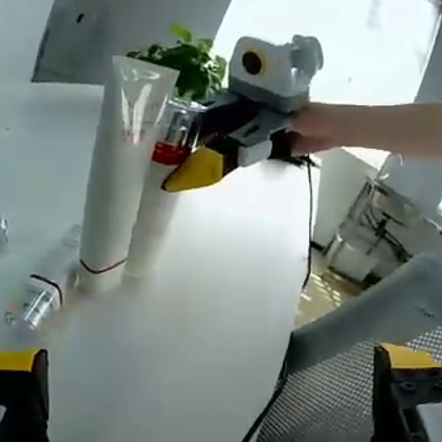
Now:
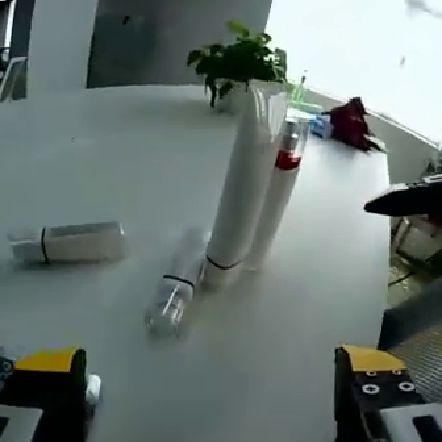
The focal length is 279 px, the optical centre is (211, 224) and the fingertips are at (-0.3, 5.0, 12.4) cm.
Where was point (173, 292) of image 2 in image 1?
[40, 293]
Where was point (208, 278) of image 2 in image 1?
[83, 282]
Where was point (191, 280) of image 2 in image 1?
[58, 283]
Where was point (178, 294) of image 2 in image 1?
[45, 296]
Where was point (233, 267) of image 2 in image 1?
[107, 272]
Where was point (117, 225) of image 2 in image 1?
out of view
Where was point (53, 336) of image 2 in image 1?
out of view
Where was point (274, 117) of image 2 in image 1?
[148, 101]
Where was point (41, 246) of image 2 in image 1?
out of view
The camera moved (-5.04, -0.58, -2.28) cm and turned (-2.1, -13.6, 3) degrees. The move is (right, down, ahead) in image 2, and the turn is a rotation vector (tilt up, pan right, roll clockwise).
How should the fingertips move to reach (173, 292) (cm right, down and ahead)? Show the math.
Match in image 1: (40, 293)
Lens distortion: too large to triangulate
Depth ~ 22.0 cm
Right of the camera = (x - centre x) * depth / focal length = (173 - 211) * 22.0 / 279 = -3.0 cm
Down from the camera = (y - centre y) * depth / focal length = (292 - 224) * 22.0 / 279 = 5.4 cm
Offset = (right, down, depth) - fingertips = (-3.0, 5.4, 22.0) - (-0.3, 5.0, 12.4) = (-2.7, 0.4, 9.6) cm
Between the fingers? no
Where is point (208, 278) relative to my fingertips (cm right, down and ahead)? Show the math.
Match in image 1: (83, 282)
Lens distortion: too large to triangulate
Depth ~ 26.0 cm
Right of the camera = (x - centre x) * depth / focal length = (208 - 211) * 26.0 / 279 = -0.3 cm
Down from the camera = (y - centre y) * depth / focal length = (278 - 224) * 26.0 / 279 = 5.0 cm
Offset = (right, down, depth) - fingertips = (-0.3, 5.0, 26.0) - (-0.3, 5.0, 12.4) = (0.0, 0.0, 13.6) cm
Between the fingers? no
